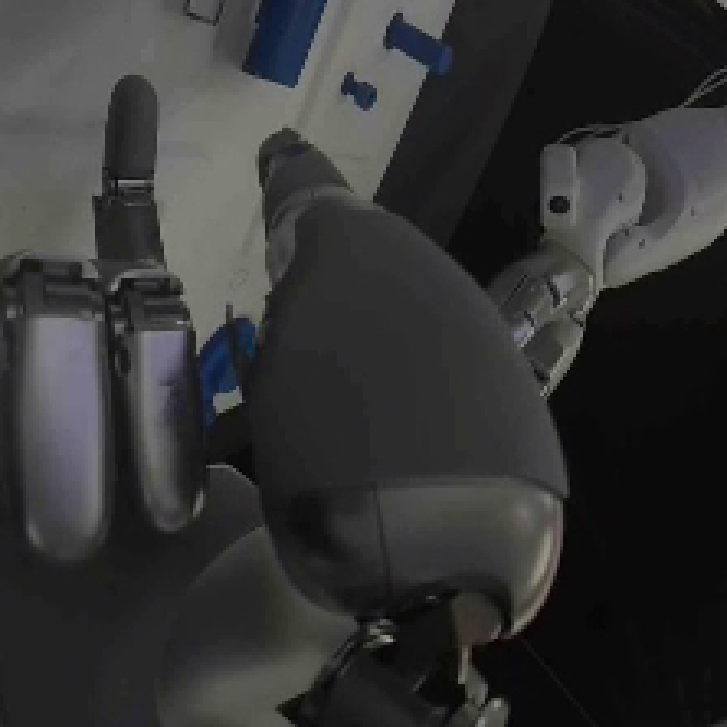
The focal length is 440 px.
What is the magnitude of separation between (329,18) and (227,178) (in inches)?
3.59

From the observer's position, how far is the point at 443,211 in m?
0.648

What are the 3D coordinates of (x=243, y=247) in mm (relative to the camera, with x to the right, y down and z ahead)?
(-74, -58, 268)

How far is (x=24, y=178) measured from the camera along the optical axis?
11.6 centimetres

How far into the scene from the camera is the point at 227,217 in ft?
0.777

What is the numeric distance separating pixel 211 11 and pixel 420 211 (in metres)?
0.428

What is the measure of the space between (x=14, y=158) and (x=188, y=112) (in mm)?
82

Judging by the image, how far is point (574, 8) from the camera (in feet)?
4.106

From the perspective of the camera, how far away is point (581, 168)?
1.274ft

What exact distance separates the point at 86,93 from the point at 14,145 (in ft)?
0.106

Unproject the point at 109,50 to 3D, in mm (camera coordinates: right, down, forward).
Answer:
(-88, -90, 122)

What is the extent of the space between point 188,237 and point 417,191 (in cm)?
33.2

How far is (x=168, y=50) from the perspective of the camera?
0.469 ft

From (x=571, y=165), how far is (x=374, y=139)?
19.0 cm

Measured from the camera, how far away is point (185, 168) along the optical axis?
18.7 centimetres

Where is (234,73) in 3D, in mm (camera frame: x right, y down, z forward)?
(-56, -107, 179)

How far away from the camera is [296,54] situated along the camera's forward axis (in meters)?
0.167

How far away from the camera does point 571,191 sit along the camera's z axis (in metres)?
0.383
